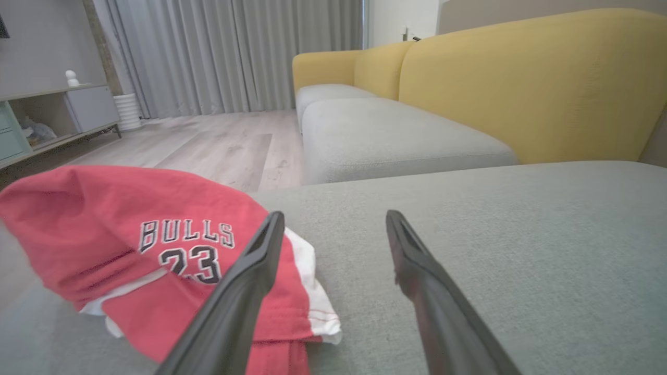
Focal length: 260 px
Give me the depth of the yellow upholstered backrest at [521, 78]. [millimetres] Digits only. 713
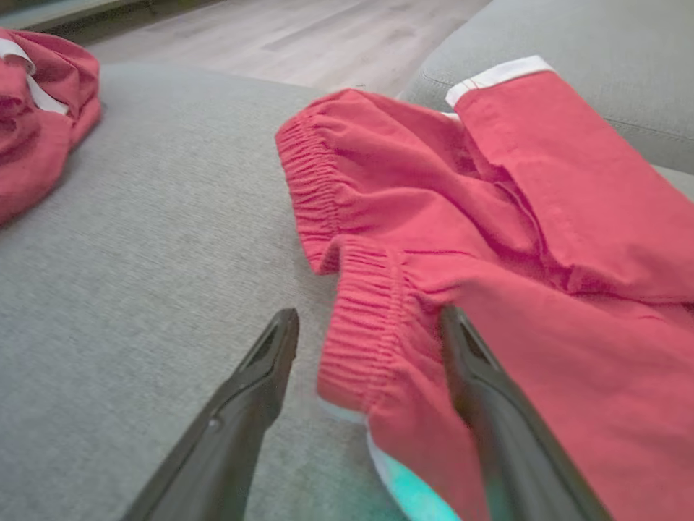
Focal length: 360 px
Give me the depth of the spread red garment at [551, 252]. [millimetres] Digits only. 141
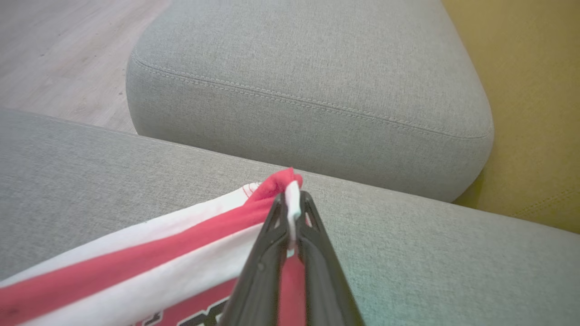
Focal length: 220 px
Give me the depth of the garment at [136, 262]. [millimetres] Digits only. 113
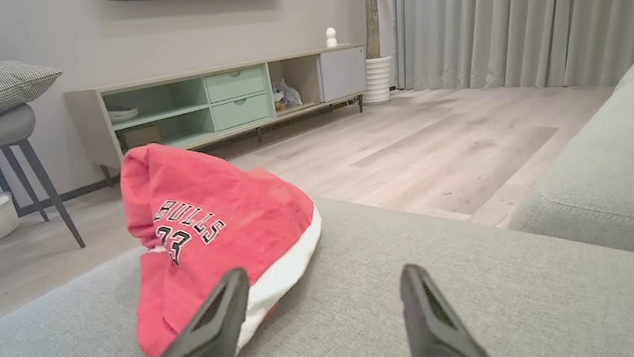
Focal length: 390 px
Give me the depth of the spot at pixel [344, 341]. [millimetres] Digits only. 244
